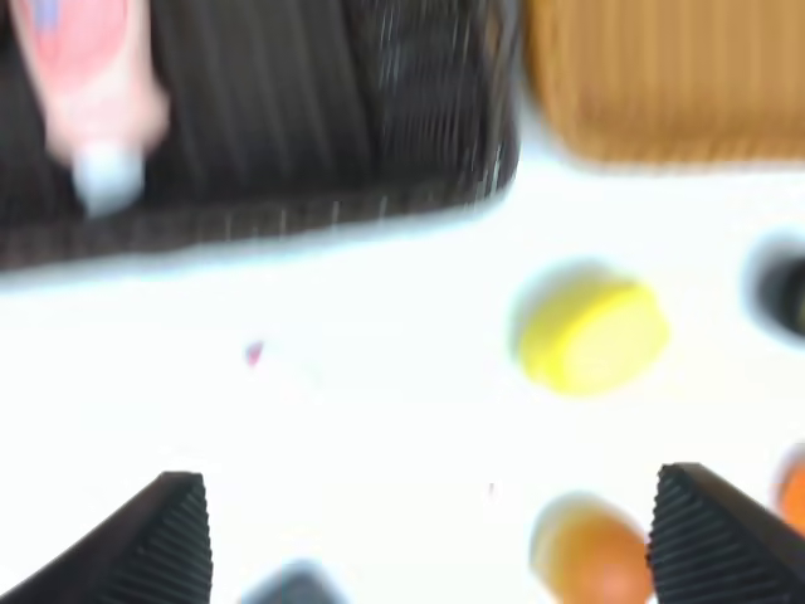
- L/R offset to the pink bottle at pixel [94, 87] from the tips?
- 13.7 cm left.
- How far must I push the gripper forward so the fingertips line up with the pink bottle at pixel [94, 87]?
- About 24.1 cm.
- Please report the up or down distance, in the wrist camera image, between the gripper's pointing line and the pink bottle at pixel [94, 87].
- 3.3 cm up.
